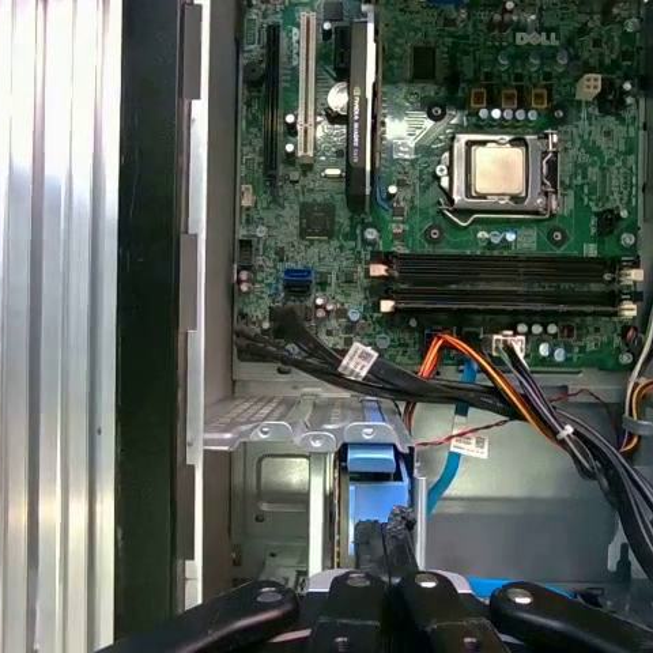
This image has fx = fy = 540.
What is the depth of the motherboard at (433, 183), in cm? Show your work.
Actual size ≈ 24.4 cm
Edges: (239, 182), (640, 185)
Size in the image = √((640 − 239)² + (185 − 182)²) = 401 px
Depth = focal length × actual size / size in the image = 540 × 24.4 / 401 = 32.9 cm
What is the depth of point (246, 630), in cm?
10.0
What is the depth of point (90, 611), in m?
0.350
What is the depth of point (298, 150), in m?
0.312
